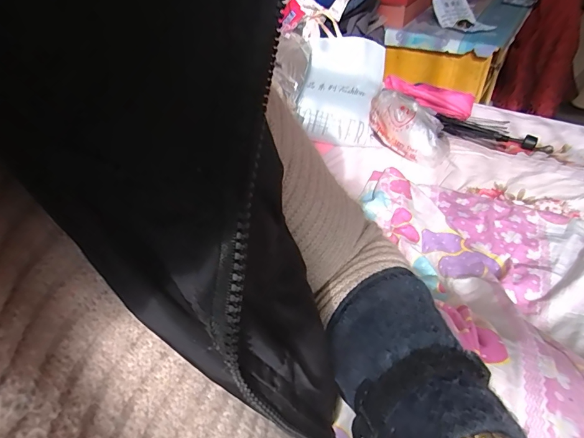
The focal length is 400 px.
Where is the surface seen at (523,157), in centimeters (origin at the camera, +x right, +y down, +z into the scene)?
(59.3, -15.9, 99.0)

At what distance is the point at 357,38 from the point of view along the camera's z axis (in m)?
1.007

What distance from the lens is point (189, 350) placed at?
0.144 meters

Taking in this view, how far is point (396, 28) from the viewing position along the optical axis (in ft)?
4.306

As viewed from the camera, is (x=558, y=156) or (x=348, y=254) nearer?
(x=348, y=254)

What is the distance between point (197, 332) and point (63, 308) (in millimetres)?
44

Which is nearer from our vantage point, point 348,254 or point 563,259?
point 348,254

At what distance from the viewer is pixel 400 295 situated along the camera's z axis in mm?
260

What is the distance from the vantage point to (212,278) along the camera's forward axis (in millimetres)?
130

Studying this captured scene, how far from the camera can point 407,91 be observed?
114.1 centimetres

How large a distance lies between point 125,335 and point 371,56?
1008 millimetres

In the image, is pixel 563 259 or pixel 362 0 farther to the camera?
pixel 362 0

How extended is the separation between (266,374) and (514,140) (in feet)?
3.595

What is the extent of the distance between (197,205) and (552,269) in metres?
0.743

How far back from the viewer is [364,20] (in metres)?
1.164

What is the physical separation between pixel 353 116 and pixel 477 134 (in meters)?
0.357

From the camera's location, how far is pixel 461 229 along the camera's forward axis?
77.8 cm

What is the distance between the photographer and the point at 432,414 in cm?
18.7

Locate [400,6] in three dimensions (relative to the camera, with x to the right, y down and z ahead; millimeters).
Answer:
(358, -702, 1295)

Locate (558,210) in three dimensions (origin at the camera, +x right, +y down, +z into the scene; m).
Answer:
(0.584, -0.018, 0.841)

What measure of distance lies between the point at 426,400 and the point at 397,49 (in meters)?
1.349

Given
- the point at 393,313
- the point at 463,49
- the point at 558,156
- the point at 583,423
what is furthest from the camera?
the point at 463,49

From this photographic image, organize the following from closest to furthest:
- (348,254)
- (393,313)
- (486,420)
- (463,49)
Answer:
(486,420)
(393,313)
(348,254)
(463,49)
